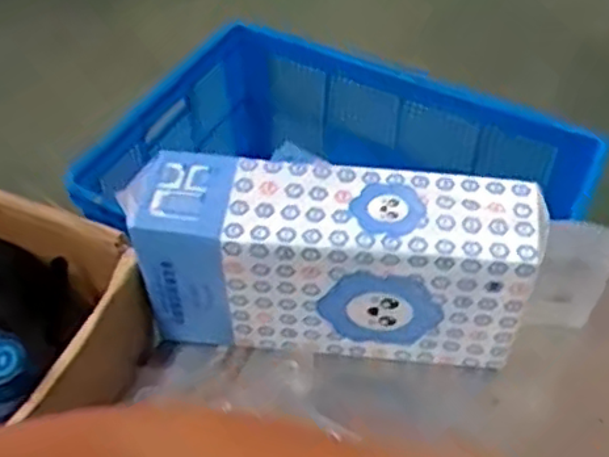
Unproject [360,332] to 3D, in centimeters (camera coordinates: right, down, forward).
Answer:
(5.1, 9.5, 70.2)

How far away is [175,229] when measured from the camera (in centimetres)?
67.7

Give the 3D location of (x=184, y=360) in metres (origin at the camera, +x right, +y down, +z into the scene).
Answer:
(-0.116, 0.127, 0.748)

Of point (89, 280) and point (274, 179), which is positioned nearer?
point (274, 179)

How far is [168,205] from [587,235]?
0.346 metres

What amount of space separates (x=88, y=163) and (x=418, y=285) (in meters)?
1.408

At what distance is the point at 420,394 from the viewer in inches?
29.35

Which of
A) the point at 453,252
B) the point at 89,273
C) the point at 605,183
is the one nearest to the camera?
the point at 453,252

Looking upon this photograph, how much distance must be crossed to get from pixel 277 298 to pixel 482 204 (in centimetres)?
19.5

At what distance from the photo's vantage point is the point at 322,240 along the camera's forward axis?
61.2 centimetres

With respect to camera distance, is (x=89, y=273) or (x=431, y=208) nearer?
(x=431, y=208)

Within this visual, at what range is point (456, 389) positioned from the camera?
2.416 feet

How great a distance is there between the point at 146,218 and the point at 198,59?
7.105 ft

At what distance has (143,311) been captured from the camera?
2.444ft

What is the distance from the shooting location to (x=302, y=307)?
68.4 cm

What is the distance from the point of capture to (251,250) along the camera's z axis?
0.628 meters

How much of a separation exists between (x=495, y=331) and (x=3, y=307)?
1.699ft

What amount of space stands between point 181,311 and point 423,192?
25.8 cm

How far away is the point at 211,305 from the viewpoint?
72.9 centimetres

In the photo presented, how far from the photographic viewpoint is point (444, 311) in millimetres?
651

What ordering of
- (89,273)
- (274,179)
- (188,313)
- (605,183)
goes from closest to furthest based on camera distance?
(274,179) < (188,313) < (89,273) < (605,183)

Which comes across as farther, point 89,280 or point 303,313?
point 89,280

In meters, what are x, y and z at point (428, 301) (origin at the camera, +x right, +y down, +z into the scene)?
(0.104, 0.061, 0.643)
